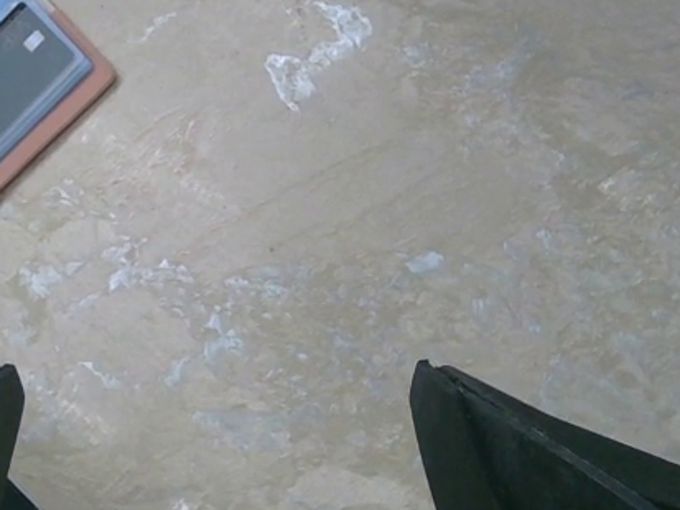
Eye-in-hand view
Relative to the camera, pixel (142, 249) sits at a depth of 0.35 m.
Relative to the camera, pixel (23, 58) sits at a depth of 0.36 m.
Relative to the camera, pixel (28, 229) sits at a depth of 0.36 m.
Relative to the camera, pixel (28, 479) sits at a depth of 0.34 m.
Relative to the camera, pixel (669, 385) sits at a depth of 0.32 m.
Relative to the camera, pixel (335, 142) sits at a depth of 0.35 m.
